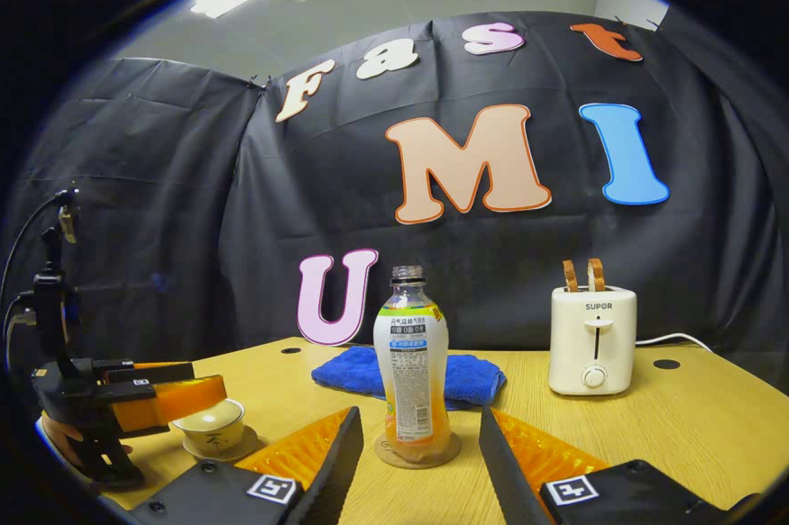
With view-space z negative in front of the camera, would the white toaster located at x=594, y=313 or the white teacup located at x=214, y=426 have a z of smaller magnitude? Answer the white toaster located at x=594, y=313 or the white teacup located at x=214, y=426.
the white teacup
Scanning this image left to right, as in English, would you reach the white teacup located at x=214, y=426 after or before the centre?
before
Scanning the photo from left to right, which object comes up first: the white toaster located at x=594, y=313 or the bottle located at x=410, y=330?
the bottle
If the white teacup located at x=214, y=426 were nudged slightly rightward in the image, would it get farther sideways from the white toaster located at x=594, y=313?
no
